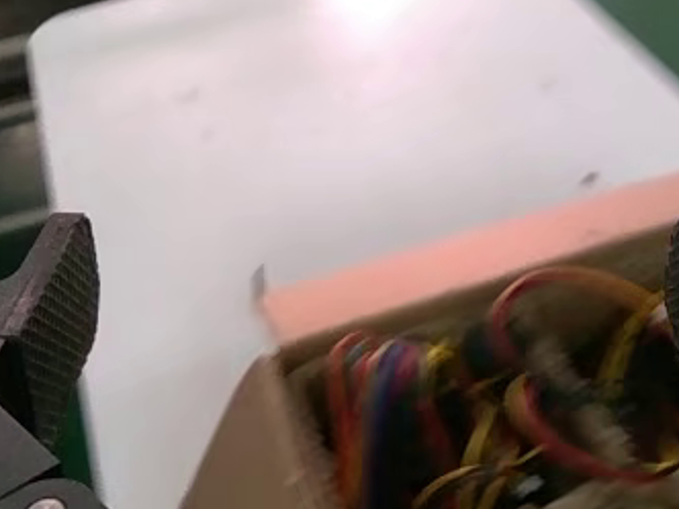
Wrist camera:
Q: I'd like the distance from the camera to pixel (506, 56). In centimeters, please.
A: 84.7
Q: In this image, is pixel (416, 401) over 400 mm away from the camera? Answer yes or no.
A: No.
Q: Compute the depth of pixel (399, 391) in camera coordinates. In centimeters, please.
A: 28.7
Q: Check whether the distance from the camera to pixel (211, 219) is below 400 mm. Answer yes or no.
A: No.
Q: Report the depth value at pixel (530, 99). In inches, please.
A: 31.5
